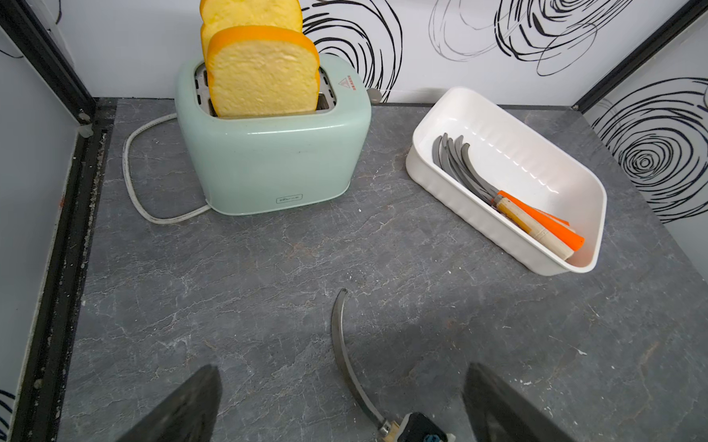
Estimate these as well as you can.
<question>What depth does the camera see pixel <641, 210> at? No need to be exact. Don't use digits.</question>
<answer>Six hundred fifty-seven millimetres.</answer>
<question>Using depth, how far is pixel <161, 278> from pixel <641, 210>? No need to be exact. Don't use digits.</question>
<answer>Nine hundred eighty-two millimetres.</answer>
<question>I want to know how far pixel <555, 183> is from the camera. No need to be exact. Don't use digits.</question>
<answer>Five hundred eighty-six millimetres.</answer>
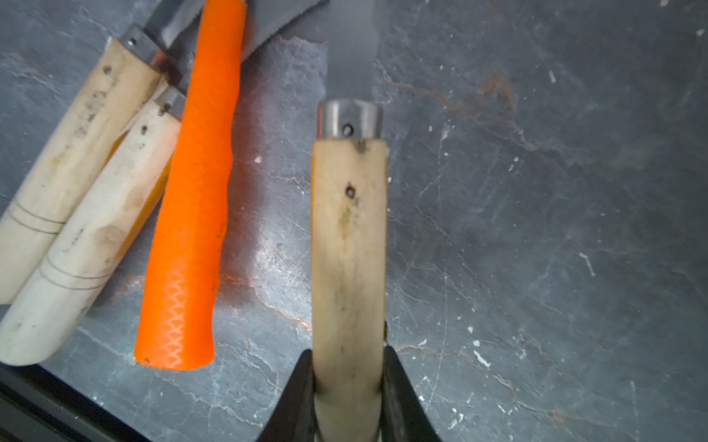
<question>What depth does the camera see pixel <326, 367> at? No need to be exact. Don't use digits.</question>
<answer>Sixty-nine millimetres.</answer>
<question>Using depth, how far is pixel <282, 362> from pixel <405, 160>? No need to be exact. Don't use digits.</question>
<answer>One hundred twenty-six millimetres.</answer>
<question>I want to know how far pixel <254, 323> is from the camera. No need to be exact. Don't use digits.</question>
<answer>One hundred forty millimetres.</answer>
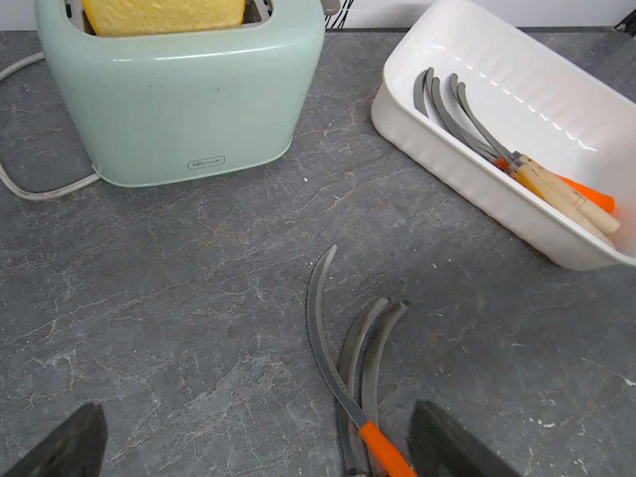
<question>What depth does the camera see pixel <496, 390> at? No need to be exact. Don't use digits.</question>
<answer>Three hundred ninety millimetres.</answer>
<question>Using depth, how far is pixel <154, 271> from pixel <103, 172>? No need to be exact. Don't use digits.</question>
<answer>One hundred seven millimetres.</answer>
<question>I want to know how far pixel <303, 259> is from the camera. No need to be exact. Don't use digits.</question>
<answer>Three hundred seventy millimetres.</answer>
